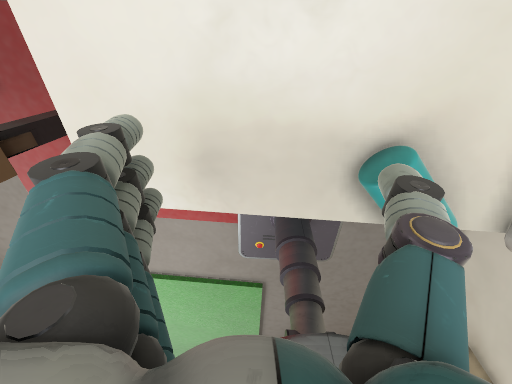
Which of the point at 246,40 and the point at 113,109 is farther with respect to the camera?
the point at 113,109

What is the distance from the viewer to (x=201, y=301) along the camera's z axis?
6.520 feet

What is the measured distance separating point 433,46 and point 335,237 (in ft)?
3.402

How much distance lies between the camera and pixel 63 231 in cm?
6.6

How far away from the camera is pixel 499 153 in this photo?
272mm

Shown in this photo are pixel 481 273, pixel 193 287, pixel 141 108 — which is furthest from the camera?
pixel 193 287

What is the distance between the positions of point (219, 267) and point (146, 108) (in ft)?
5.543

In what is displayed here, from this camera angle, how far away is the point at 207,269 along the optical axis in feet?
5.968

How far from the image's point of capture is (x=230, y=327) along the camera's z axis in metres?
2.202

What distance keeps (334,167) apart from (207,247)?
152.8 centimetres

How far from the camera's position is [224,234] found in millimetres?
1587

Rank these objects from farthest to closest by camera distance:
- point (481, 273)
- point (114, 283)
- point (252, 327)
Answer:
1. point (252, 327)
2. point (481, 273)
3. point (114, 283)

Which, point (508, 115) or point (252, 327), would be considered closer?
point (508, 115)

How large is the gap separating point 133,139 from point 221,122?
0.131 metres

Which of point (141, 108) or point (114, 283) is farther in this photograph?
point (141, 108)

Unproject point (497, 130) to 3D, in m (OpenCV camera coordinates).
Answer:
(0.286, -0.073, 0.258)

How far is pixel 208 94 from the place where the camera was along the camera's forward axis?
0.262m

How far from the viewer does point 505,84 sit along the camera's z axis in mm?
233

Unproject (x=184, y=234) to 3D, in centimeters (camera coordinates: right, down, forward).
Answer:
(-53.2, 31.6, 161.9)

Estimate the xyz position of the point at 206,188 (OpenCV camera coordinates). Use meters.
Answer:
(-0.076, -0.005, 0.335)

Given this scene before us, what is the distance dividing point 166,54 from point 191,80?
3.5 cm

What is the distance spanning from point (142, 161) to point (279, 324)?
96.58 inches

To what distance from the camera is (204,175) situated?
32.3 centimetres
